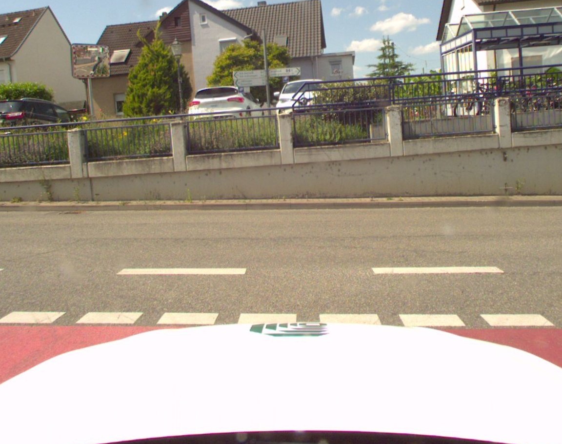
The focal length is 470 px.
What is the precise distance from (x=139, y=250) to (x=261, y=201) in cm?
446

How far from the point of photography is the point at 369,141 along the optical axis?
11.3 metres

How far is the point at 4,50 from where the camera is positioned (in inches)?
1354

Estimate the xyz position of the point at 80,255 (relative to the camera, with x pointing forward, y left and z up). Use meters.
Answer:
(6.67, 2.75, -0.43)

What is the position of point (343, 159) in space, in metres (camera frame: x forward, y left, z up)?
(11.10, -1.47, 1.47)

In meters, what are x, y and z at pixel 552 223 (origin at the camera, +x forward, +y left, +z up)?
(8.62, -4.89, -0.01)

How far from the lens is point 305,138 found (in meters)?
11.4

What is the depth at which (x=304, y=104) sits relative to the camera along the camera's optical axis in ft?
36.1

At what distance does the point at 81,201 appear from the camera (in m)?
11.6

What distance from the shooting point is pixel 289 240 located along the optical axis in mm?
7466

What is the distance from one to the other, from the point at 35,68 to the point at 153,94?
1704cm

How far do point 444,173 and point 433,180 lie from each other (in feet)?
0.96

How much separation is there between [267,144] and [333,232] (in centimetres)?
410

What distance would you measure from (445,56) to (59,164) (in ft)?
40.6

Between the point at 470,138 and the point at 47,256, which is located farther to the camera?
the point at 470,138

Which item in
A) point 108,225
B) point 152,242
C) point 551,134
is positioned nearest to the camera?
point 152,242

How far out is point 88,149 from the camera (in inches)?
453

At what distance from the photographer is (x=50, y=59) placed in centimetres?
3807

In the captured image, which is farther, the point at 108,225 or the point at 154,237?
the point at 108,225

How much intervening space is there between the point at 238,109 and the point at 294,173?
347cm

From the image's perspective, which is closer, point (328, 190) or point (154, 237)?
point (154, 237)

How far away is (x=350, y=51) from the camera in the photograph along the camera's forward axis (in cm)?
3054

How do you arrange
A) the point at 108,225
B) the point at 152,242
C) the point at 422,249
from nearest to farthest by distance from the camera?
1. the point at 422,249
2. the point at 152,242
3. the point at 108,225
